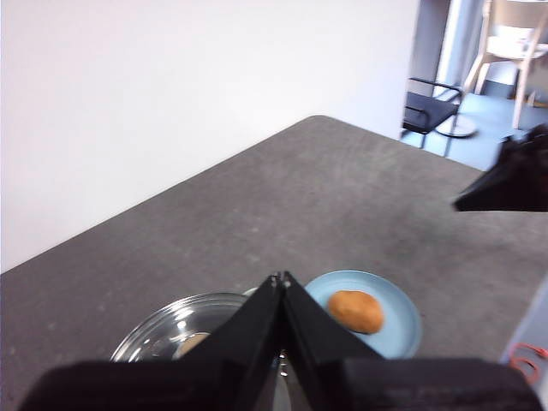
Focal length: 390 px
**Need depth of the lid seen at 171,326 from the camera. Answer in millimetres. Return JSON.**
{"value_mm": 508}

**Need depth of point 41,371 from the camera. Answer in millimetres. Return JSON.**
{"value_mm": 604}

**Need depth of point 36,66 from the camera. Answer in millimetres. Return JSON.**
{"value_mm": 656}

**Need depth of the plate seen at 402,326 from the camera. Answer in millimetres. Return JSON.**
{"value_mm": 636}

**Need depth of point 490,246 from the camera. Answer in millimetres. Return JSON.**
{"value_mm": 777}

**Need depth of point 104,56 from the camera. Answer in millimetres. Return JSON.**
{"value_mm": 728}

